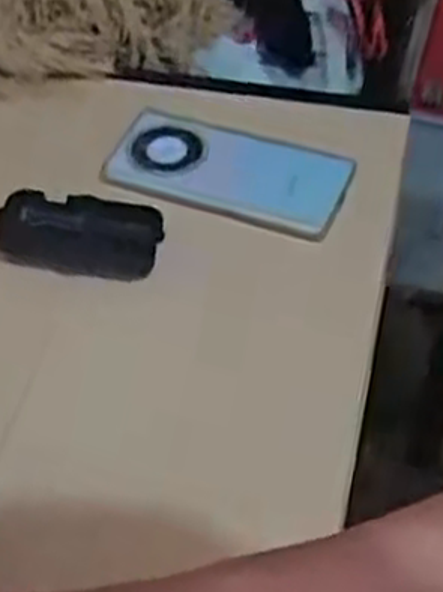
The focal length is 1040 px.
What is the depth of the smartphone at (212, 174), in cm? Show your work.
Opposite edges: (117, 145), (343, 202)
Physical size across the view ≈ 16.4 cm
Size in pixels = √((343 - 117)² + (202 - 145)²) = 233 px
Depth = focal length × physical size / size in pixels = 1040 × 16.4 / 233 = 73.2 cm
